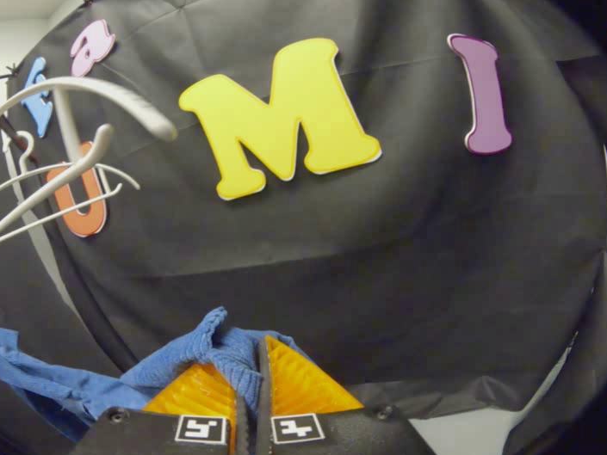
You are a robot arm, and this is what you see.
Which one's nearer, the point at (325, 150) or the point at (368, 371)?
the point at (325, 150)
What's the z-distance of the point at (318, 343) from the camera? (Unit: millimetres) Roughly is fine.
about 699 millimeters
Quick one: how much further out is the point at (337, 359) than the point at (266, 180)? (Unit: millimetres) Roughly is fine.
about 179 millimeters
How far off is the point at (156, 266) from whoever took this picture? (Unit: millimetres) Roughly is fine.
about 680 millimeters
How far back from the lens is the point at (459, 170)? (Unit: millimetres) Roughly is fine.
about 481 millimeters
